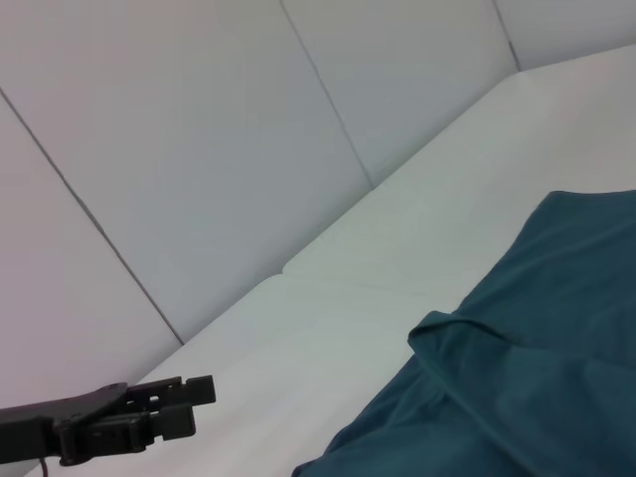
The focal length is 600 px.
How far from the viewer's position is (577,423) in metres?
0.37

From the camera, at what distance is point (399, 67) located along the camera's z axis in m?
0.97

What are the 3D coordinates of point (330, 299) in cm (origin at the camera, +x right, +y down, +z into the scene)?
(0.8, 6.7, 69.0)

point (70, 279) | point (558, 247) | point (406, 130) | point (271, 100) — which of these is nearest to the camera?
point (558, 247)

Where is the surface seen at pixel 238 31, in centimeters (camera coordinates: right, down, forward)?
(-11.5, -28.1, 81.2)

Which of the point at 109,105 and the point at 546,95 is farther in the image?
the point at 546,95

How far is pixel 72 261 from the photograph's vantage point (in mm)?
729

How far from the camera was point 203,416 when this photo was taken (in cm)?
60.9

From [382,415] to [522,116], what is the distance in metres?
0.58

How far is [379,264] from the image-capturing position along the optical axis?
704 mm

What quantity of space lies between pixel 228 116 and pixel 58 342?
0.36 metres

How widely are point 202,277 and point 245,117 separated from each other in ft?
0.75

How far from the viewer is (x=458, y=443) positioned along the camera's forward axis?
1.311ft

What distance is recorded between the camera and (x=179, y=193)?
79.2 centimetres

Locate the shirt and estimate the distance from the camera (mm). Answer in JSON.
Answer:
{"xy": [556, 348], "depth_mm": 435}

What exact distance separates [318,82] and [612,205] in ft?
1.55

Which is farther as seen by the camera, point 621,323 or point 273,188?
point 273,188

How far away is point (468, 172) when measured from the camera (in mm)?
806
